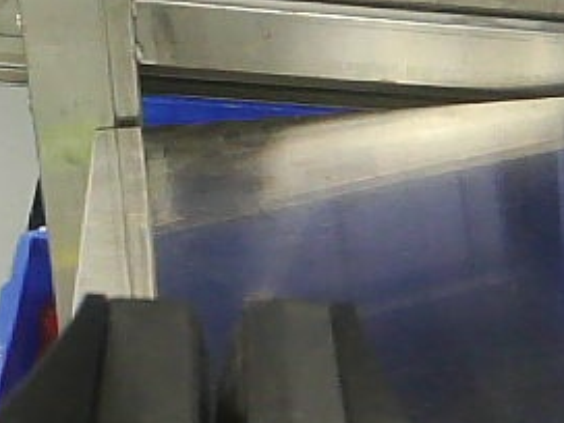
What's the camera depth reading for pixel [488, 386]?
36.6 cm or so.
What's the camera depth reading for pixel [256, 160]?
53.7 cm or so.
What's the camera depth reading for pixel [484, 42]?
61.3 cm or so.
